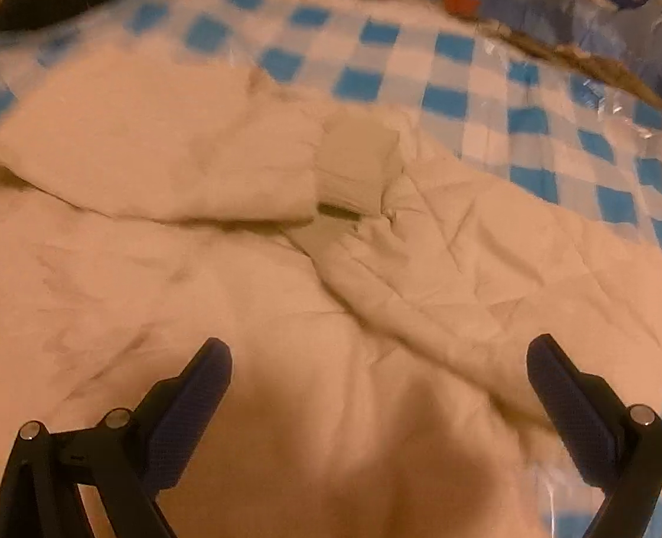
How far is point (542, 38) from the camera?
55.8 centimetres

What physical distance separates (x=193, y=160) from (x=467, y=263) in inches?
8.69

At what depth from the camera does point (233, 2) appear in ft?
1.335

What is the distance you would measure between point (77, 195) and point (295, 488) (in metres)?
0.264

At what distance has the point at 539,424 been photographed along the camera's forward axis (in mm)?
157

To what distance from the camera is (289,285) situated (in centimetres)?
21.7

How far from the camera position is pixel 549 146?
331mm

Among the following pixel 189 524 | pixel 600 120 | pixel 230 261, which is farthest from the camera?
pixel 600 120

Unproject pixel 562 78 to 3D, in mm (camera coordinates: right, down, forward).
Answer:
(316, -264, 378)

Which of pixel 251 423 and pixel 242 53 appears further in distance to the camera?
pixel 242 53

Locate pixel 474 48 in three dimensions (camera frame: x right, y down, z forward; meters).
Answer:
(0.181, -0.288, 0.385)

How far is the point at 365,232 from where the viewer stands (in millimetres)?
227

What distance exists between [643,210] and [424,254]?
30.5 centimetres

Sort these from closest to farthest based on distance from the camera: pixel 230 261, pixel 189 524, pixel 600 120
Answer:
pixel 189 524 → pixel 230 261 → pixel 600 120

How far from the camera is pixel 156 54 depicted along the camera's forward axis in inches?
14.04

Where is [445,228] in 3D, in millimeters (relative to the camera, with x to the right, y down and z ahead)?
(73, -26, 222)

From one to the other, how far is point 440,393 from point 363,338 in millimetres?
51

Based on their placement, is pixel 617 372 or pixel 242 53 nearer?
pixel 617 372

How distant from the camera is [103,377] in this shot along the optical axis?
168 millimetres

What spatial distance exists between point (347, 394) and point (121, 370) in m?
0.125

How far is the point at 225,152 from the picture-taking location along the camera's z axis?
251 mm

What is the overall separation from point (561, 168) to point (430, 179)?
19.6cm

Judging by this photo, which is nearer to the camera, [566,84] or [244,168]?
[244,168]
